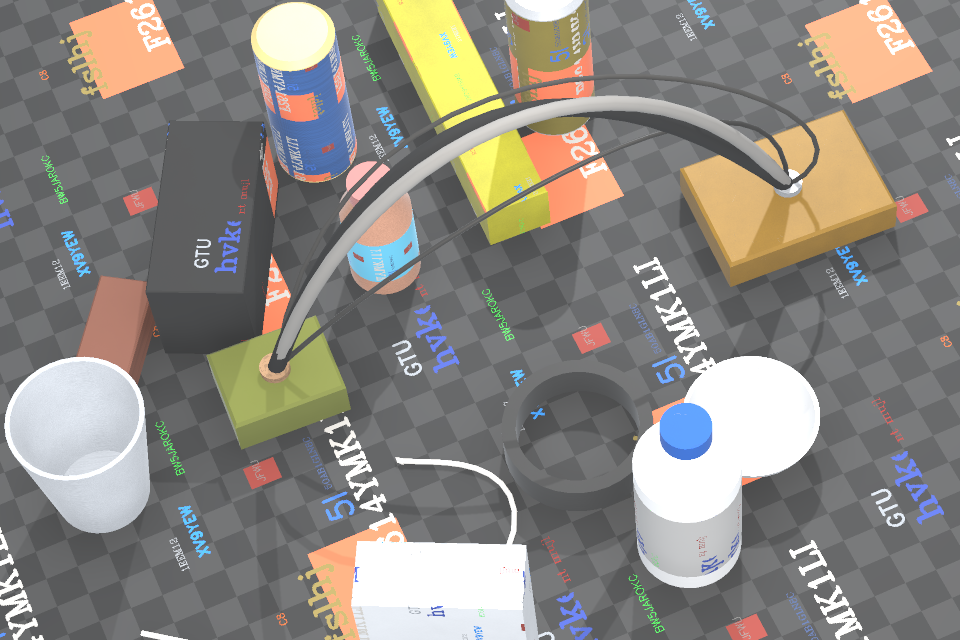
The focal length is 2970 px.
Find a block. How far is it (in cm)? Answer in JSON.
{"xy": [119, 325], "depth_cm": 187.8}
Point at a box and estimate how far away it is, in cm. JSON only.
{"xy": [212, 235], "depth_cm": 184.9}
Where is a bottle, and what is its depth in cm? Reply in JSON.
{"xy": [382, 238], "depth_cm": 185.2}
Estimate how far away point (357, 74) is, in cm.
199.9
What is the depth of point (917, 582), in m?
1.78
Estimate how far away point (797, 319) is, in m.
1.88
